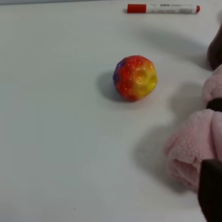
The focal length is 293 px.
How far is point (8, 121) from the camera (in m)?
0.452
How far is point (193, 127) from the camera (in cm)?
36.3
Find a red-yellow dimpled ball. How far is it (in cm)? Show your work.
Location: (135, 78)
Endpoints: (128, 57), (142, 98)
Size in pixels = √((142 − 128)² + (98 − 57)²) = 43 px
True size ≈ 6.7 cm
Depth = focal length × true size / size in pixels = 293 × 6.7 / 43 = 45.7 cm
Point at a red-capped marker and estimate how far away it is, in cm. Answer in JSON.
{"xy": [163, 8], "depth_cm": 61.3}
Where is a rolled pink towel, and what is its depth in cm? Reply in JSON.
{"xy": [197, 146], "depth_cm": 34.5}
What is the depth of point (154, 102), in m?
0.461
